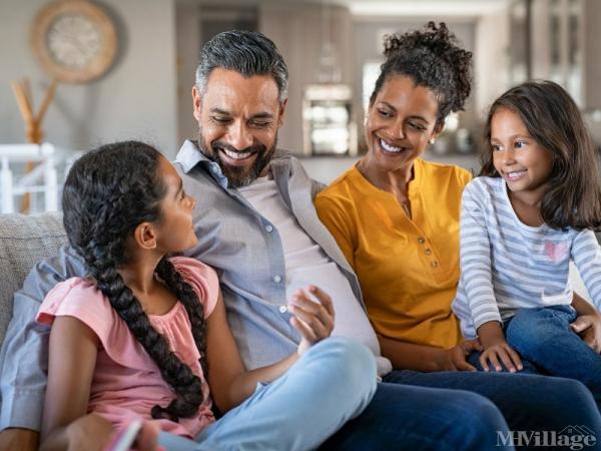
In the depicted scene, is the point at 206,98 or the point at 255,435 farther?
the point at 206,98

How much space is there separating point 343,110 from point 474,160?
1.47 meters

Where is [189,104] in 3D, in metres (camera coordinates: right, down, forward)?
(-1.12, -1.22, 8.45)

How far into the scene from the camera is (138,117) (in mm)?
6664

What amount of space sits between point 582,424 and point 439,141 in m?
7.14

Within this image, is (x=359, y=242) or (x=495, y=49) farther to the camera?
(x=495, y=49)

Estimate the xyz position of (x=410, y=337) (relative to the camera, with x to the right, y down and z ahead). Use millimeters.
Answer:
(250, 254, 1900)

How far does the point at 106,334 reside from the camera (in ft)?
4.53

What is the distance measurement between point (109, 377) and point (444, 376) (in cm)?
64

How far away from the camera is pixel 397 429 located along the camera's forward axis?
4.39ft

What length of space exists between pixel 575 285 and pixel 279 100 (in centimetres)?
93

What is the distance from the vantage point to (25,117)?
631 cm

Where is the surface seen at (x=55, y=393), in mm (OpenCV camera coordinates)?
(-384, 263, 1309)

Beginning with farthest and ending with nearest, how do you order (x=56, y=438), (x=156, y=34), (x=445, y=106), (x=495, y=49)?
(x=495, y=49) > (x=156, y=34) > (x=445, y=106) > (x=56, y=438)

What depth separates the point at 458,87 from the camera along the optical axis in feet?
7.11

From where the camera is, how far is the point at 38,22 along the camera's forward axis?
6.44 metres

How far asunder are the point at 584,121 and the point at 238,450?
113 cm

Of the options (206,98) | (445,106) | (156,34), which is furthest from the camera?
(156,34)

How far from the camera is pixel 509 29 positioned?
26.8ft

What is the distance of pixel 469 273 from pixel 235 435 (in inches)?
28.7

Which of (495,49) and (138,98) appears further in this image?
(495,49)

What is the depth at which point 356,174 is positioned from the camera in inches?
80.7

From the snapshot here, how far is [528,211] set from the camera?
1.87 metres
